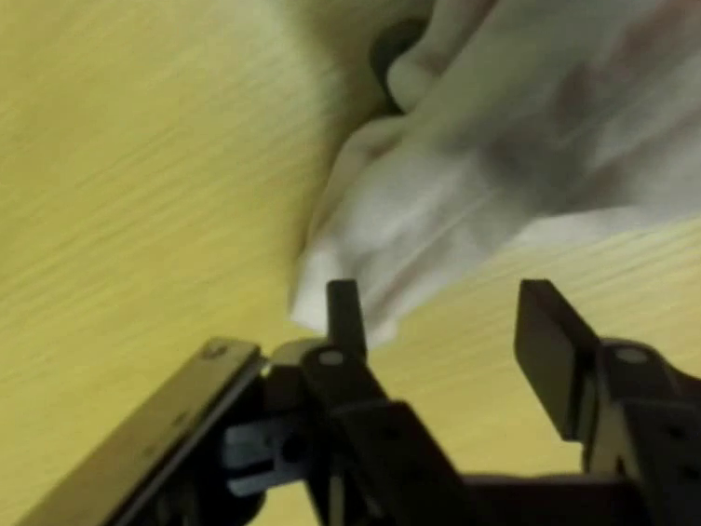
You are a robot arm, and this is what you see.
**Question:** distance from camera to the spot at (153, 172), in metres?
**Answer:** Looks like 0.250 m.

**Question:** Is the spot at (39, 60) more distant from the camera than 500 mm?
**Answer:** No.

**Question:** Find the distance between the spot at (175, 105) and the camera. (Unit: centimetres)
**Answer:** Roughly 23.4 cm from the viewpoint.

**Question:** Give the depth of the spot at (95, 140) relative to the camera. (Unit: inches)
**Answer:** About 9.6 in.

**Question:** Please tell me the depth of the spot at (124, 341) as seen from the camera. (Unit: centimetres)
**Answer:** Roughly 30.1 cm from the viewpoint.

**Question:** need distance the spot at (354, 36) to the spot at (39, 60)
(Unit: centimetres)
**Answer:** My estimate is 10.8 cm.

